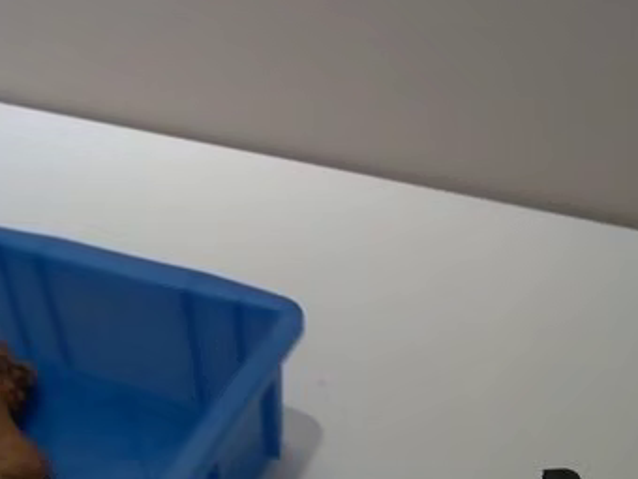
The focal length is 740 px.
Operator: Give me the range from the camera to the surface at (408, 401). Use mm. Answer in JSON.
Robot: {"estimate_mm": 353}
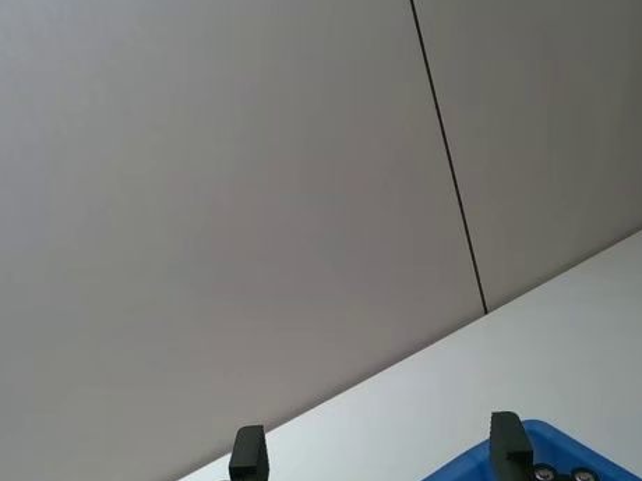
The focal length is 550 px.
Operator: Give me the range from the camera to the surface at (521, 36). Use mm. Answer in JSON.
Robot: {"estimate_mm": 613}
